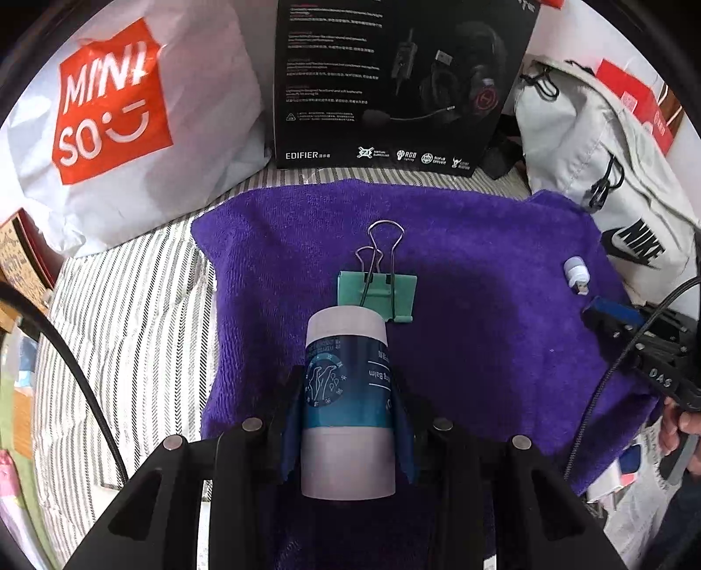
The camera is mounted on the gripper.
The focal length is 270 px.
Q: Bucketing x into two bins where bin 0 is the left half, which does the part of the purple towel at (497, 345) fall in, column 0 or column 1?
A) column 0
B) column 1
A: B) column 1
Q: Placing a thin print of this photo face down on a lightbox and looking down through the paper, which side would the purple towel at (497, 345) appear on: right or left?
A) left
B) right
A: A) left
